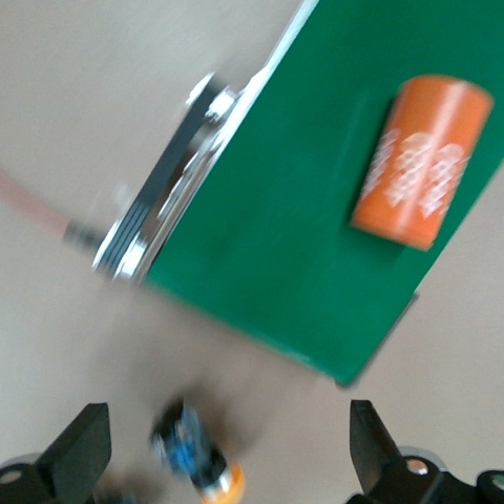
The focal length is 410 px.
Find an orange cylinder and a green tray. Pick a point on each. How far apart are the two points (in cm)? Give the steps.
Orange cylinder: at (438, 116), depth ≈ 21.0 cm
Green tray: at (263, 252), depth ≈ 23.5 cm
Gap across the image ≈ 11.5 cm
Depth gap = 23.5 − 21.0 = 2.5 cm
Distance = √(gap across the image² + depth gap²) = √(11.5² + 2.5²) = 11.8 cm
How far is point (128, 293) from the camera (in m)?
0.294
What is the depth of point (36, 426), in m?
0.306
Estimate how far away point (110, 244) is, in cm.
22.1
